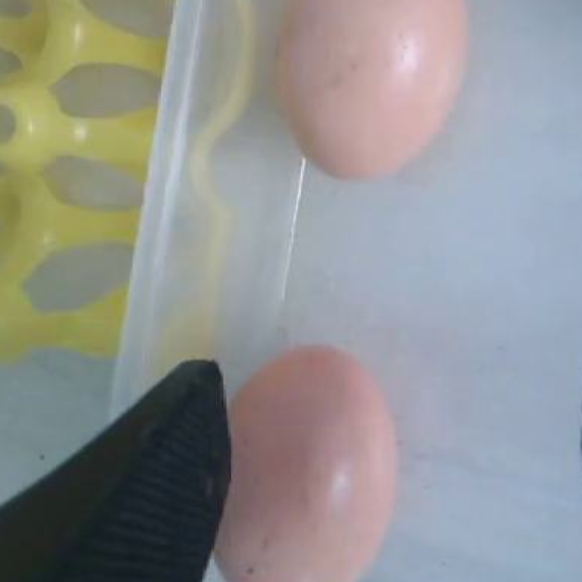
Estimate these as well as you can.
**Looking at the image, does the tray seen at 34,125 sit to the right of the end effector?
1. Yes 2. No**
2. No

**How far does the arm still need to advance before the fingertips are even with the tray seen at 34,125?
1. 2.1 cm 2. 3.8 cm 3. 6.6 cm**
3. 6.6 cm

